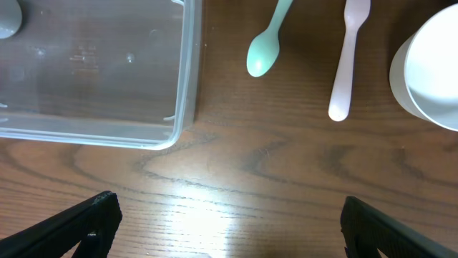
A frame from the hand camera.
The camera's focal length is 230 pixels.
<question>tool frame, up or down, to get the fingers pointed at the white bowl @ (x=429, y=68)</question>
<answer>up</answer>
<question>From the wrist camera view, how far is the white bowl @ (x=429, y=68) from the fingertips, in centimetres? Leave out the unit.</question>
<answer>29.4</answer>
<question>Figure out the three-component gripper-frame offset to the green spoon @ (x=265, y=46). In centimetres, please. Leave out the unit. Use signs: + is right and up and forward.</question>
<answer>(+4.1, +4.6, +20.2)</answer>
